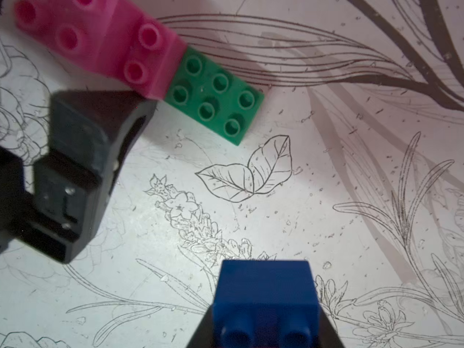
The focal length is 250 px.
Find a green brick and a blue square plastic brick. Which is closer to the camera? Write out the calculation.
Green brick: at (208, 92), depth ≈ 13.7 cm
Blue square plastic brick: at (266, 300), depth ≈ 7.3 cm
Comparison: 7.3 < 13.7
Closer: blue square plastic brick
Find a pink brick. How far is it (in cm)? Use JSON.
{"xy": [71, 10], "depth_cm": 9.5}
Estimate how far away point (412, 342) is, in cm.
19.8
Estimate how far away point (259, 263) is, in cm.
9.0
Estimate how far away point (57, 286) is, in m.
0.184
